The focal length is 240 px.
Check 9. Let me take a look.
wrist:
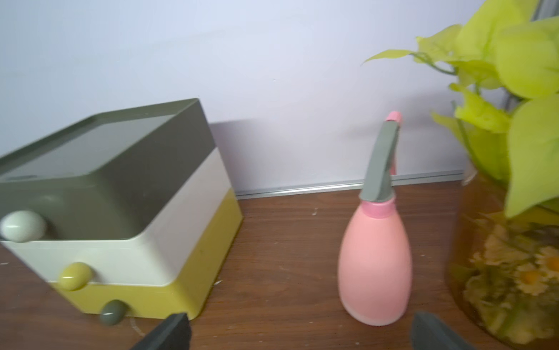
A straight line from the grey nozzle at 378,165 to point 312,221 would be 25 centimeters long.
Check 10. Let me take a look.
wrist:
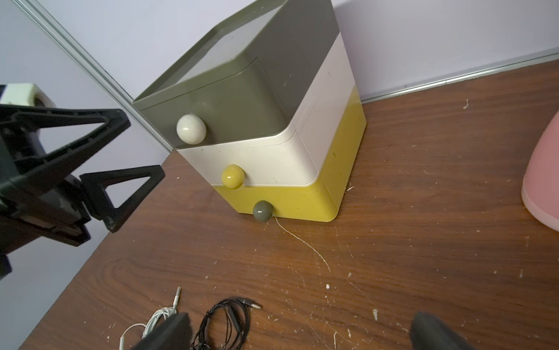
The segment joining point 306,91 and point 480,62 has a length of 31 centimeters.
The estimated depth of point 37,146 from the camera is 20 centimeters.
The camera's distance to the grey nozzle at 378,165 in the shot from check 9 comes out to 20 centimeters.
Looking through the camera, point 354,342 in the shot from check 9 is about 26 centimeters away.
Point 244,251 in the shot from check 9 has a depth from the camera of 40 centimeters.
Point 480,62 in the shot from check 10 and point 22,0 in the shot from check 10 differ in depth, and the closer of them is point 480,62 in the shot from check 10.
